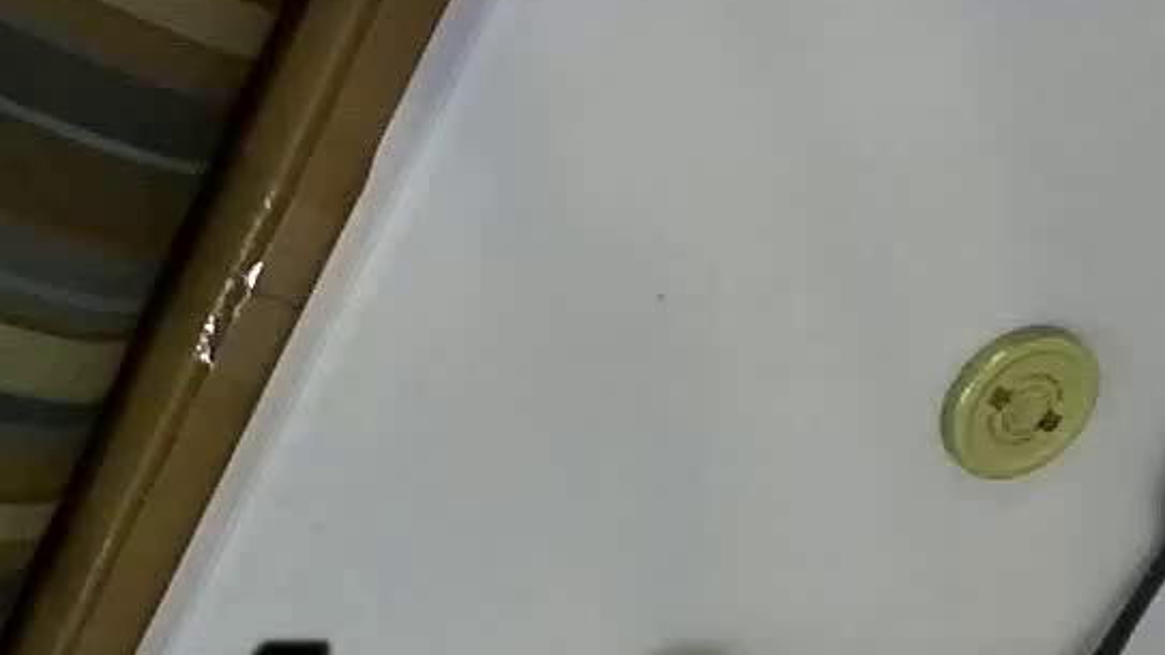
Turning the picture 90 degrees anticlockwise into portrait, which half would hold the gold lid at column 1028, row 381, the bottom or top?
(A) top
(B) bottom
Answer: A
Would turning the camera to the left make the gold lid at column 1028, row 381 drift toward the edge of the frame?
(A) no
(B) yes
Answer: B
